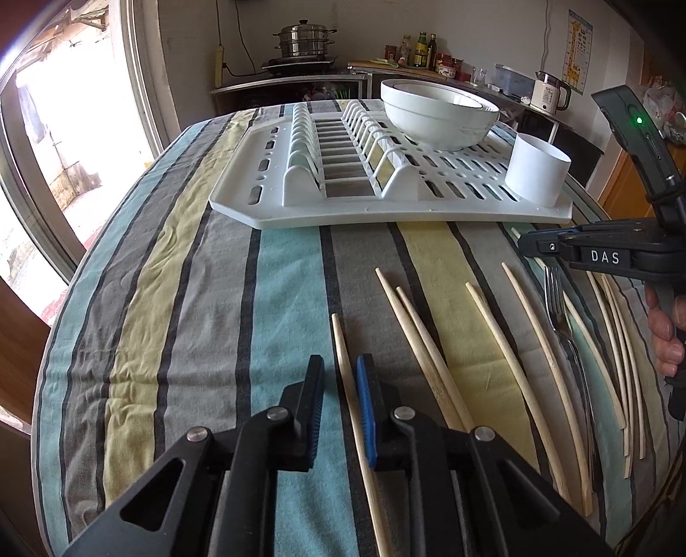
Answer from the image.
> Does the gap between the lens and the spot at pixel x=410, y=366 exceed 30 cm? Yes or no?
no
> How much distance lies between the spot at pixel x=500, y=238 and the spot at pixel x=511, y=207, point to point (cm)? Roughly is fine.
~5 cm
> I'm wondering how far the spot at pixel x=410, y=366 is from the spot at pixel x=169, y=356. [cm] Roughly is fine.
~14 cm
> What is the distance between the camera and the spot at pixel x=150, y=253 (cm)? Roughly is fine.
~18 cm
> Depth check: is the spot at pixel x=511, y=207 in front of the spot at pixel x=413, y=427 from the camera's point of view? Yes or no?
no
